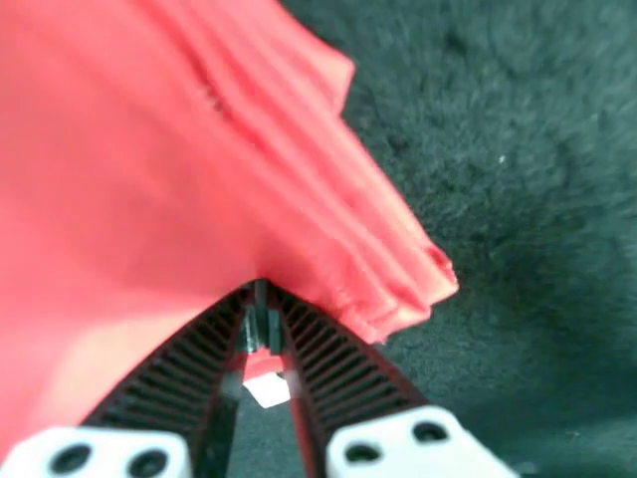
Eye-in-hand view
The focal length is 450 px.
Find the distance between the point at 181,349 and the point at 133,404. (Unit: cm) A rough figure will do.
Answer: 2 cm
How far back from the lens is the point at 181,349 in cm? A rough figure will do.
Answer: 9 cm
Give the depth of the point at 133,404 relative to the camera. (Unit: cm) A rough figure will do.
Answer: 8 cm
